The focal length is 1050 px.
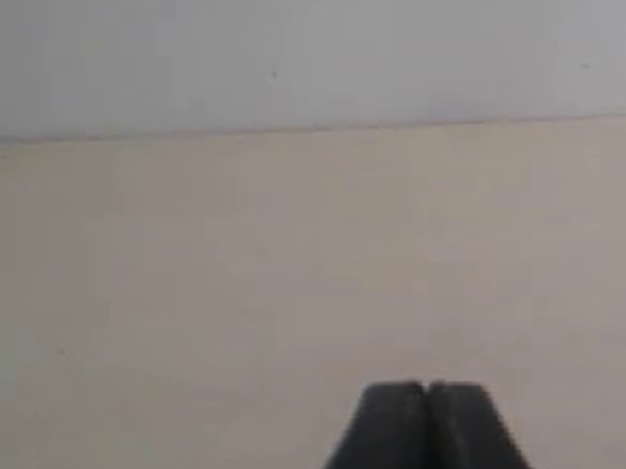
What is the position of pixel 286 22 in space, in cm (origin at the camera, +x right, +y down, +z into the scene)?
(-1.8, -14.0, 69.7)

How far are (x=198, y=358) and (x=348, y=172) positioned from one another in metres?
0.221

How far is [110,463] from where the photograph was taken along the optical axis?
43.3 centimetres

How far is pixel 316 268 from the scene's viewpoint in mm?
574

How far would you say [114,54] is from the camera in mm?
677

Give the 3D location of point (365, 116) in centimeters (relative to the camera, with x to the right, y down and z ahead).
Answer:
(3.7, -8.4, 75.1)

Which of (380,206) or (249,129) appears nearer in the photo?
(380,206)

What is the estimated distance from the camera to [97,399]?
467 millimetres

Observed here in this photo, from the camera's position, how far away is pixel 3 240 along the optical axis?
1.895 feet

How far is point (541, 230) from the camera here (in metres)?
0.632

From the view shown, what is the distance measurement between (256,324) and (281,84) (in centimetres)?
24.4

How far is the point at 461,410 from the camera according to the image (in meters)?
0.109

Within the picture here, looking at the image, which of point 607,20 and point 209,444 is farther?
point 607,20

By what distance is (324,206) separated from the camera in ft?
2.089

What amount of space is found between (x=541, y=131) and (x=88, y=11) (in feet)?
1.080

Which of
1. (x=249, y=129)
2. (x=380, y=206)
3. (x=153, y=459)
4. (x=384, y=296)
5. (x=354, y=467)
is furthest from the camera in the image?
(x=249, y=129)

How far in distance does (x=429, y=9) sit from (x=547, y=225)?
0.186 m
